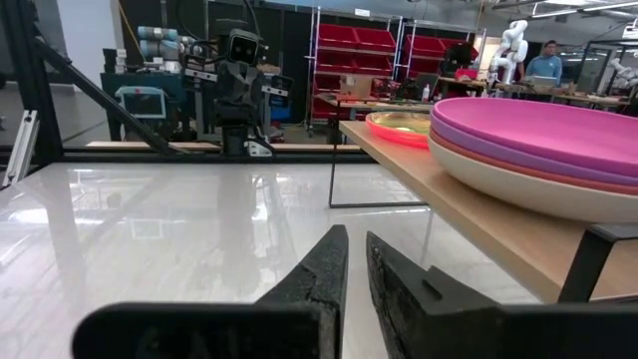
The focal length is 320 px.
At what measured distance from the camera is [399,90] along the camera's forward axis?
338.7cm

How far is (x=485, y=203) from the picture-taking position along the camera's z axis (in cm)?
22.6

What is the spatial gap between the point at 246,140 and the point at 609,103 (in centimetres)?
590.6

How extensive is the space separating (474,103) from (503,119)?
34mm

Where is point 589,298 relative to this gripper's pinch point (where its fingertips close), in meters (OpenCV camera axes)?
(0.104, 0.031, 0.027)

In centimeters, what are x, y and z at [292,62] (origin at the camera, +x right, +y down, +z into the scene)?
(-36.0, -152.8, 415.0)

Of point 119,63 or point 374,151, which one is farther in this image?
point 119,63

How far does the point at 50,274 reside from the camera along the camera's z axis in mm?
334

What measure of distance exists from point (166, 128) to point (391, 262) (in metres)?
2.931

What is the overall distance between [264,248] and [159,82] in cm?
241.9

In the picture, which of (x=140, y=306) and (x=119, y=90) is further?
(x=119, y=90)

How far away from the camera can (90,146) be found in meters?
0.707

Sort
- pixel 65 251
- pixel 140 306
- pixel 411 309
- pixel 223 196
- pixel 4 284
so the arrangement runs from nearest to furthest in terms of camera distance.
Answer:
pixel 140 306 < pixel 411 309 < pixel 4 284 < pixel 65 251 < pixel 223 196

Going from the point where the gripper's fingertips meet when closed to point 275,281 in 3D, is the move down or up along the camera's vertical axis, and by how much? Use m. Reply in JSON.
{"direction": "down", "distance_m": 0.092}

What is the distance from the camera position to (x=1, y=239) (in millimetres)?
384

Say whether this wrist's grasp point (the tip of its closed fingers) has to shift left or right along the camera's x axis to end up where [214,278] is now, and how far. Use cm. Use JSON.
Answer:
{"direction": "left", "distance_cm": 12.6}

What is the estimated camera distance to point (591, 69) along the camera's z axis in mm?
4481

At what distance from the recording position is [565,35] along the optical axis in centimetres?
439.6

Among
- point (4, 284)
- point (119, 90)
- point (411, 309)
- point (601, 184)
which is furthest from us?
point (119, 90)

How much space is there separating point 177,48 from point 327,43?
2129 millimetres

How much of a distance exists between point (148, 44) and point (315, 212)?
97.21 inches

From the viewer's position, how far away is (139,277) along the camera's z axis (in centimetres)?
34.2

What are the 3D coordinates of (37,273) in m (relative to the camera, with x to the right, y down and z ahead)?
(-0.296, 0.097, 0.334)

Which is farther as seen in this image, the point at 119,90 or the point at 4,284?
the point at 119,90

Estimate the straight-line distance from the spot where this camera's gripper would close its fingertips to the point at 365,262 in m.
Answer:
0.307

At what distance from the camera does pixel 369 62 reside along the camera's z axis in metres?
4.199

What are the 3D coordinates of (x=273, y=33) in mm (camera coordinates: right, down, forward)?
(-585, -1840, 4008)
